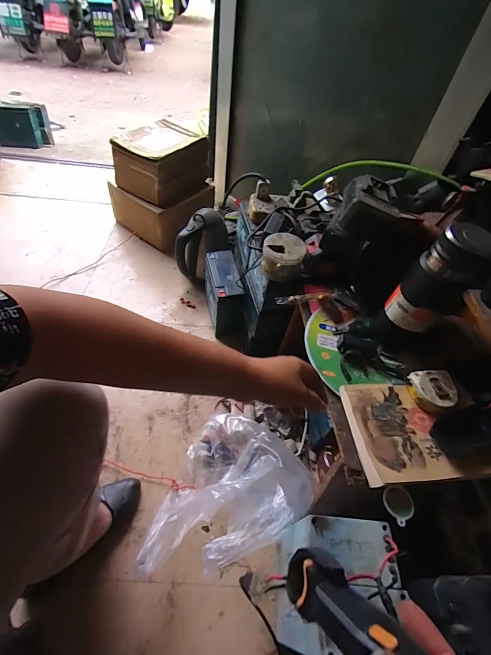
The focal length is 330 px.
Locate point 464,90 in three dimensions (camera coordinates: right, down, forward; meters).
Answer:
(0.403, -0.437, 0.625)

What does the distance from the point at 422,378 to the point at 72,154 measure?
1.781 m

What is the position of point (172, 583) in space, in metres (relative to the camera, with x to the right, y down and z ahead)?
(-0.136, 0.470, 0.602)

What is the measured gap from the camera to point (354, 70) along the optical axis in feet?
3.157

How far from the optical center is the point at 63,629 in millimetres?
543

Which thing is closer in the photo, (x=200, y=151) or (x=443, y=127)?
(x=443, y=127)

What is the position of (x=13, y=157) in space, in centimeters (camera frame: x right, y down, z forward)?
(-106.6, -78.2, 147.5)

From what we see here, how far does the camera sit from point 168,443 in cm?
75.6

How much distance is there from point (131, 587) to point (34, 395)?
0.496m

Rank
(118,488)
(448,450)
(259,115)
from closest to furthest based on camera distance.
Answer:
(448,450) < (118,488) < (259,115)

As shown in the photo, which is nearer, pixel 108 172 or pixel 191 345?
pixel 191 345

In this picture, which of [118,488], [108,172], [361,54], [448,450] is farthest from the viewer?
[108,172]

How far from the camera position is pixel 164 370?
0.334m

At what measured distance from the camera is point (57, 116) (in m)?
2.057

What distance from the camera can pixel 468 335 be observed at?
58.7cm

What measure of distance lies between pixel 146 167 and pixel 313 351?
2.530 ft

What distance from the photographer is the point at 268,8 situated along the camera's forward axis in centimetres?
91.2

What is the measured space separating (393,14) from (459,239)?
2.468 feet

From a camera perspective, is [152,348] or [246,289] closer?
[152,348]

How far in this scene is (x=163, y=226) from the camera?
1068mm

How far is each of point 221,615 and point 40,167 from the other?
5.637 ft

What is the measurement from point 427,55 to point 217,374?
0.923m

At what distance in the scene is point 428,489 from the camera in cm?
61.3
